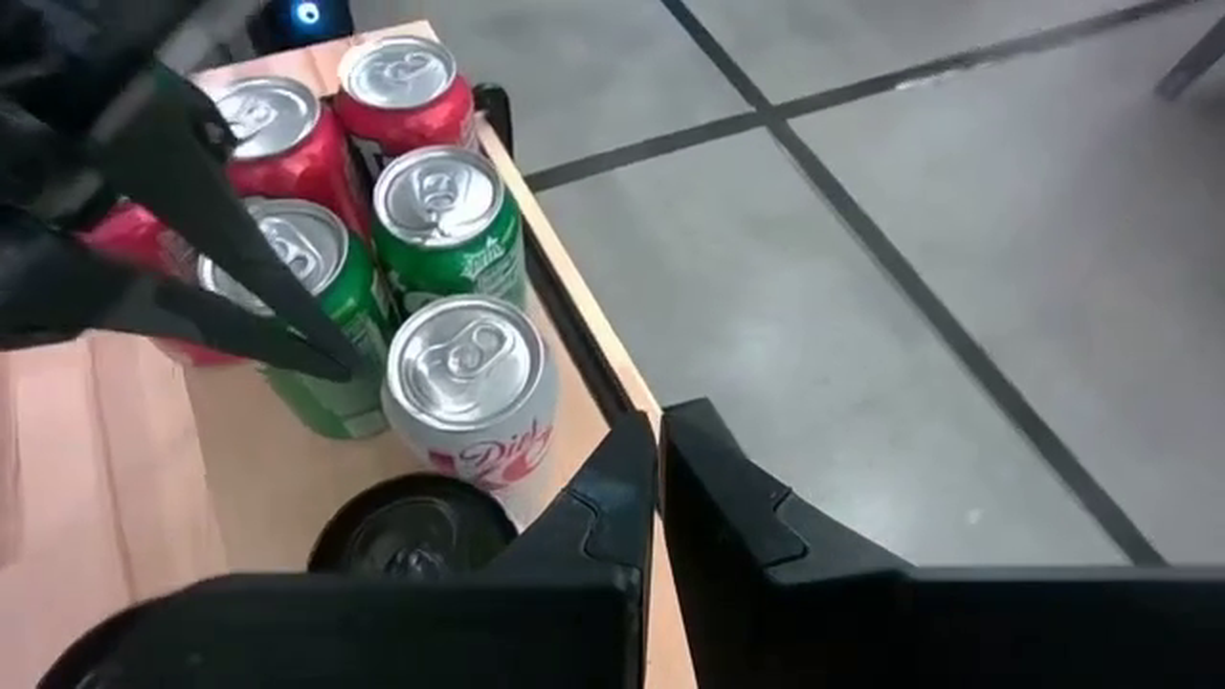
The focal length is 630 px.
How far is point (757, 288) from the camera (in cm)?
161.2
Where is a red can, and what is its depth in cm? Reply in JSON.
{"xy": [406, 92], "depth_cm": 29.0}
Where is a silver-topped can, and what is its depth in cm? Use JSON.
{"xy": [448, 226], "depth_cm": 24.7}
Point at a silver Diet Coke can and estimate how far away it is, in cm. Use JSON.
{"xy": [469, 385], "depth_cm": 21.6}
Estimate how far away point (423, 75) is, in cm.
29.6
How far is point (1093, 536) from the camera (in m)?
1.328
